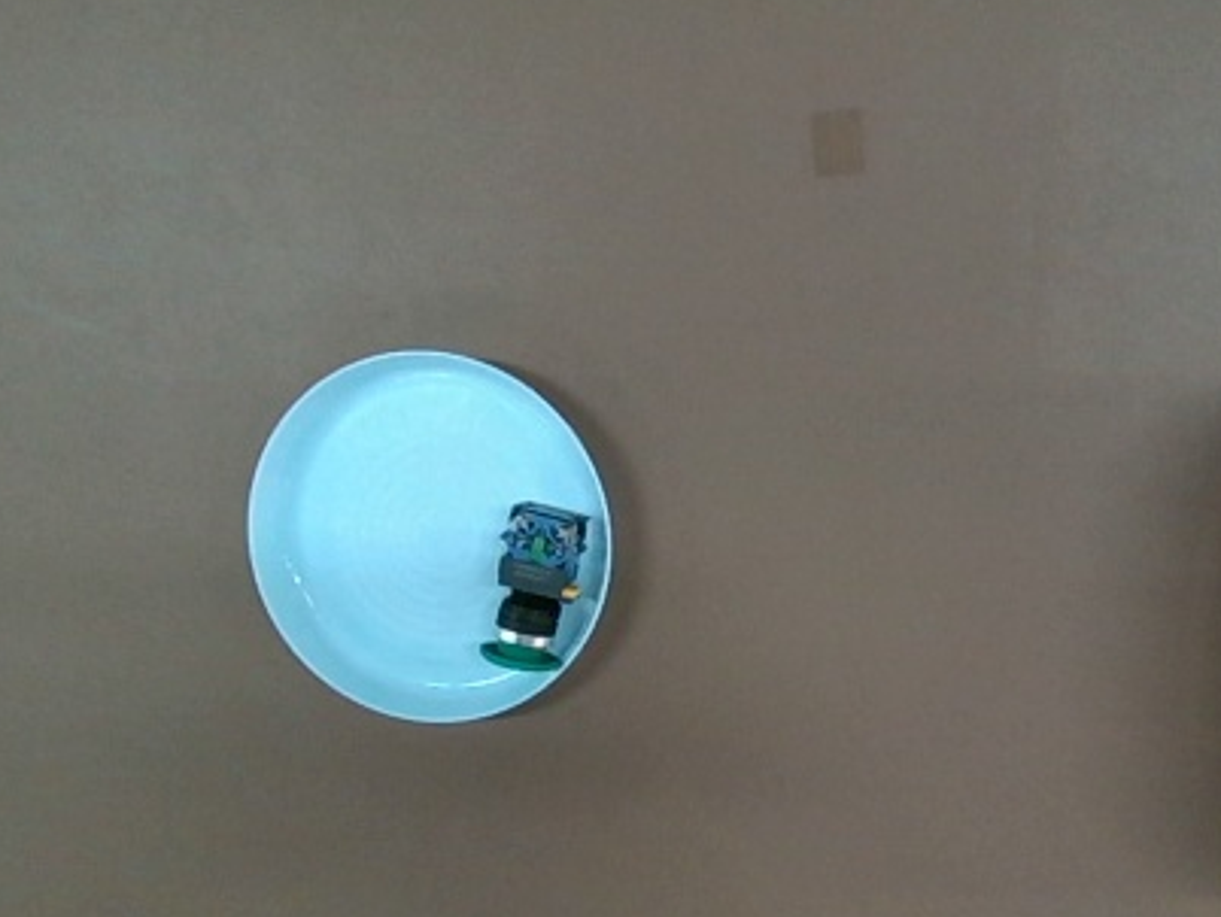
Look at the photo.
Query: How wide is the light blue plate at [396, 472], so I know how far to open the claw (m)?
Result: 0.181 metres
